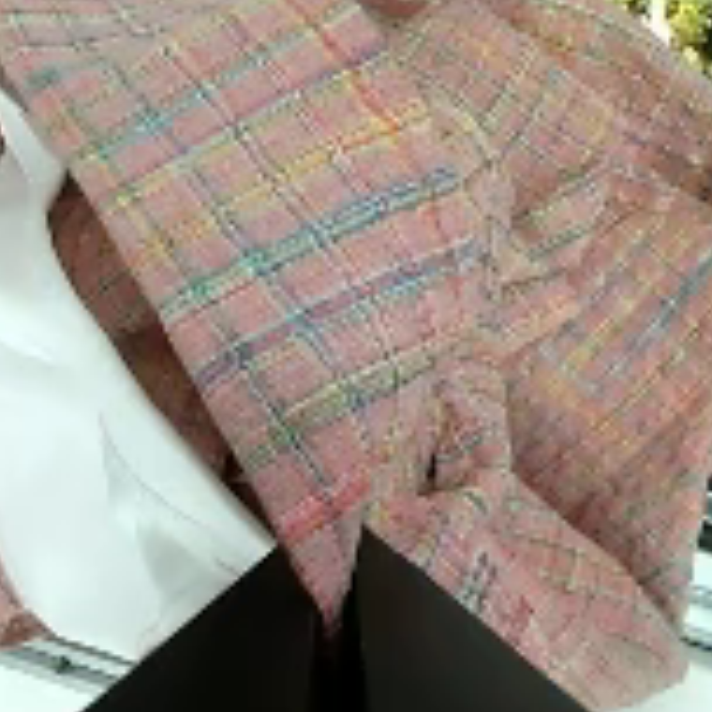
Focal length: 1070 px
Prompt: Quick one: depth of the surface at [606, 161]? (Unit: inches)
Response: 13.9

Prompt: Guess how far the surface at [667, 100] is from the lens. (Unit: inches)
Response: 14.2

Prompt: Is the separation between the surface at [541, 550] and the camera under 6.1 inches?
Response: No.

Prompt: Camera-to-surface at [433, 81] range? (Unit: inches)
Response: 12.9

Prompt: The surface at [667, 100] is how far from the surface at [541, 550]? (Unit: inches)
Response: 6.0

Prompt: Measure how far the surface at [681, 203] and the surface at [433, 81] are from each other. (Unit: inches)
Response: 4.0

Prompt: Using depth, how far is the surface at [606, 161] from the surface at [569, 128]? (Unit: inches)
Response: 0.7

